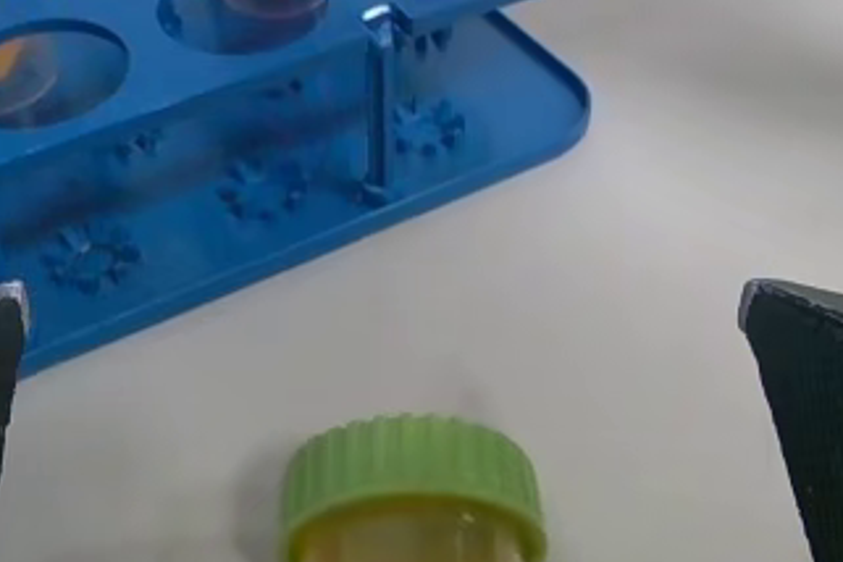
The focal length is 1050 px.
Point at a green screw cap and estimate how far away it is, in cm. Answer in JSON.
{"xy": [389, 458], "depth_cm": 12.9}
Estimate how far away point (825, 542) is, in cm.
8.8
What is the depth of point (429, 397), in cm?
17.2
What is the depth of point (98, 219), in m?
0.199
